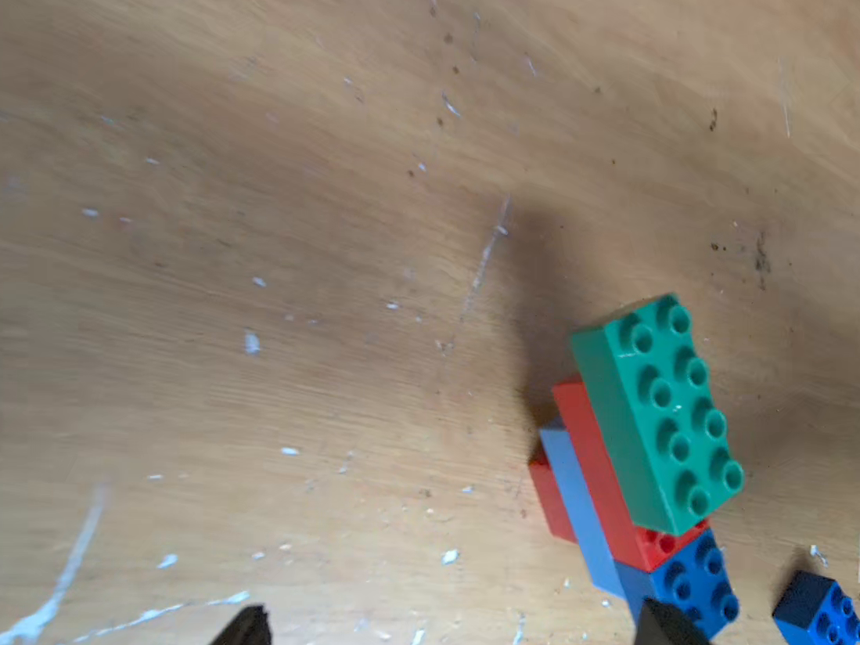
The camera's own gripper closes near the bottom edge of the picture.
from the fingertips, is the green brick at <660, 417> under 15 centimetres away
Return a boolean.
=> True
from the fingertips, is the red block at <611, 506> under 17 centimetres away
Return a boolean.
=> True
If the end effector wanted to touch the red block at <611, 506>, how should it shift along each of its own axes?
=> 5.7 centimetres right, then 4.2 centimetres down, then 7.2 centimetres forward
